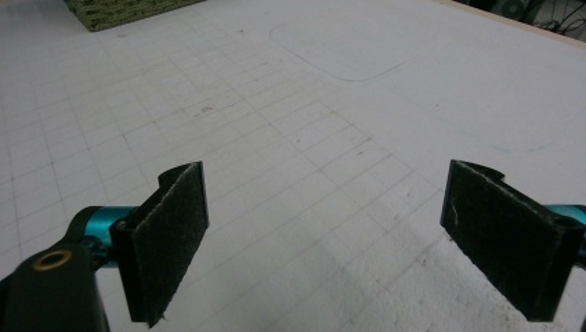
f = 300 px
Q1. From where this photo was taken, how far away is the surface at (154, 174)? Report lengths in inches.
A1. The surface at (154, 174) sits 7.8 inches from the camera.

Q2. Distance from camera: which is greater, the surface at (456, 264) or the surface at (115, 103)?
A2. Between the surface at (456, 264) and the surface at (115, 103), the object deeper in the scene is the surface at (115, 103).

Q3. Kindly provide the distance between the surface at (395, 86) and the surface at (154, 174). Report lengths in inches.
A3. The segment joining the surface at (395, 86) and the surface at (154, 174) has a length of 8.1 inches.

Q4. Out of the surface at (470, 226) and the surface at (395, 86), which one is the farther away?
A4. Ranking the surface at (470, 226) and the surface at (395, 86) by depth, the farther comes out as the surface at (395, 86).

